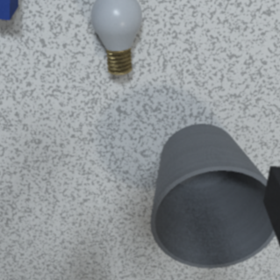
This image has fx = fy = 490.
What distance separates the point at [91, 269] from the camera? 44.3 cm
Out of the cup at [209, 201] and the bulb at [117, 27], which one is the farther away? the cup
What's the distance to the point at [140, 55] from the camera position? 33.9 cm
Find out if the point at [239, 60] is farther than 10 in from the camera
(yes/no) yes
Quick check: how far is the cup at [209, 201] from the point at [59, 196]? 12.1 cm
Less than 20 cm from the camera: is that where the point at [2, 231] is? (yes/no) no
